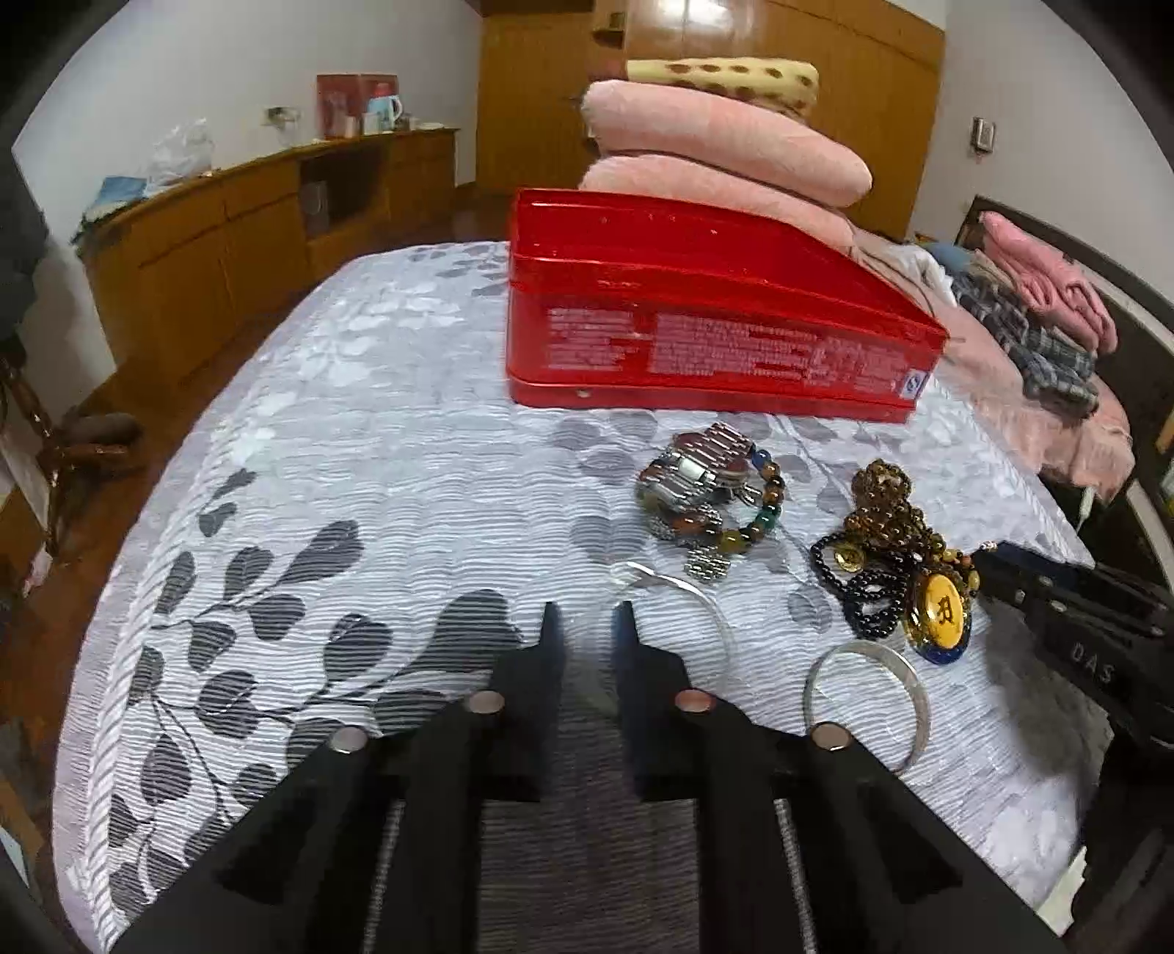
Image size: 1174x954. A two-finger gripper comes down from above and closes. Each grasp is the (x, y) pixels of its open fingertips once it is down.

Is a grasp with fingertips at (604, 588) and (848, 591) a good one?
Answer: No

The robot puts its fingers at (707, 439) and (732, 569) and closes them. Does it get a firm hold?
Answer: No

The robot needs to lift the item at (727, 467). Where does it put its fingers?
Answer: [[668, 440], [776, 561]]

